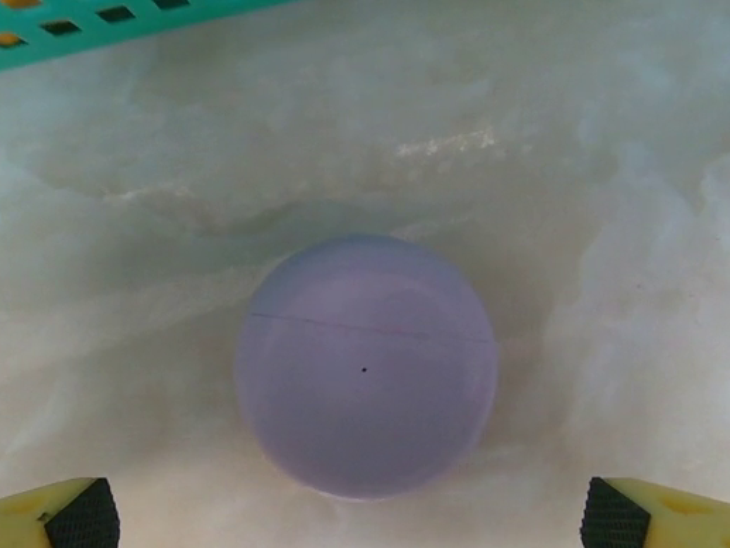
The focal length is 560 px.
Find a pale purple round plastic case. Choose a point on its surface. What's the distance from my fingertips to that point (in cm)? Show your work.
Where the fingertips would meet: pixel (352, 506), depth ≈ 9.3 cm
Pale purple round plastic case: pixel (369, 353), depth ≈ 10.7 cm
Forward = object depth − fingertip depth = 10.7 − 9.3 = 1.4 cm
Right of the fingertips ≈ 0.3 cm
Down from the fingertips ≈ -2.4 cm
Total distance = √(forward² + right² + down²) = √(1.4² + 0.3² + (-2.4)²) = 2.8 cm
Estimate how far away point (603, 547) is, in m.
0.09
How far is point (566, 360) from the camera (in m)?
0.12
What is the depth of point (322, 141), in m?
0.12
